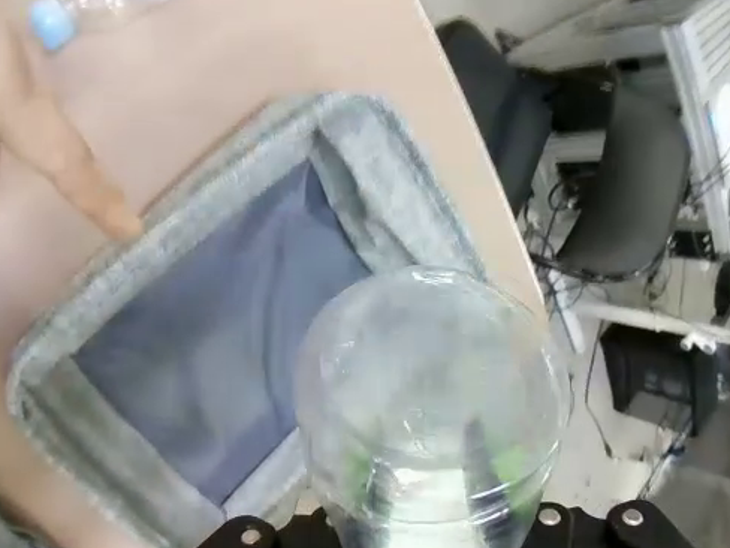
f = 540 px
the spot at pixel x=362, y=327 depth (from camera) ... 102 millimetres
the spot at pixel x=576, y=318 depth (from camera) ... 1918 millimetres
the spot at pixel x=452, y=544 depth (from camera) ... 84 millimetres
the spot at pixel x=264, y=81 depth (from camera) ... 361 millimetres
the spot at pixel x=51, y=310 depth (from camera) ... 300 millimetres
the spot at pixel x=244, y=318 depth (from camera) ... 366 millimetres
